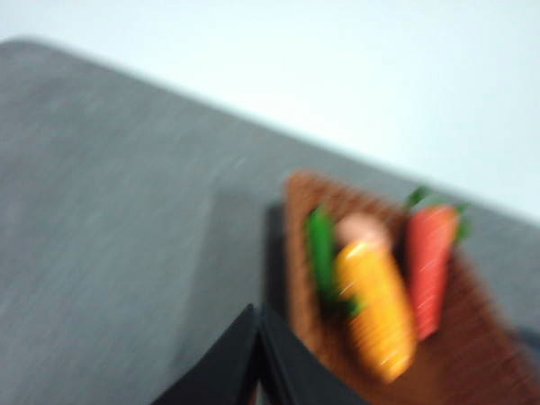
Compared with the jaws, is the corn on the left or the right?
right
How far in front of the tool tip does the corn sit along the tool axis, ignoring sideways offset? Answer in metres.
0.186
